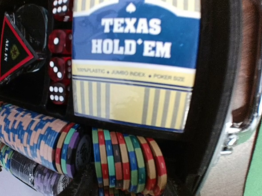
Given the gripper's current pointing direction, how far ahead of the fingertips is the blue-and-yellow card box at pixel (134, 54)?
7 mm
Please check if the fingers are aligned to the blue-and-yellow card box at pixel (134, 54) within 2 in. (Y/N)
N
